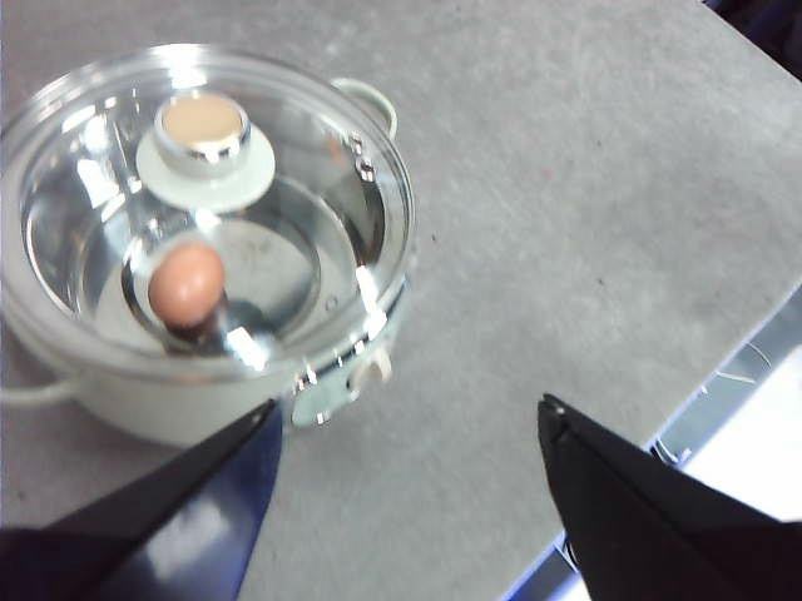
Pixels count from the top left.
[request] What's the approach-axis offset to the pot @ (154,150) from the fingertips? [cm] No need to be exact. Just the number.
[reply] 19
[request] What's the horizontal offset of the egg from the tool tip in this view? [cm] No need to be exact. Just the number. Count right as positive.
[reply] -14
[request] Is the pot positioned to the left or right of the gripper in this frame?
[reply] left
[request] In the direction the gripper is pointing, how far off is the egg? [cm] No need to be exact. Just the number.
[reply] 21
[request] you need to point at the pot - up or down in your camera picture?
[reply] up
